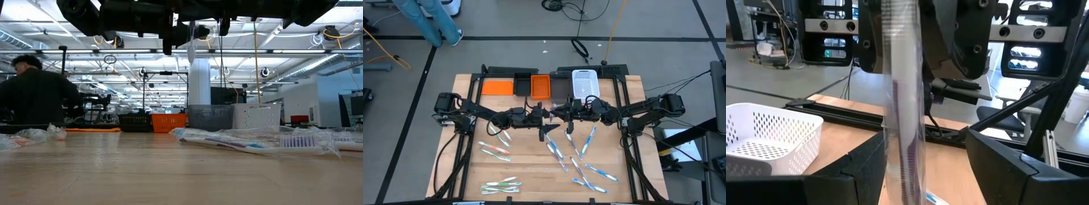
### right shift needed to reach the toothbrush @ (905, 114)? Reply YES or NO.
NO

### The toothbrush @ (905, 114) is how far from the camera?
60mm

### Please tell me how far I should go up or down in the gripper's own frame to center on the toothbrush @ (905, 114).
up by 32mm

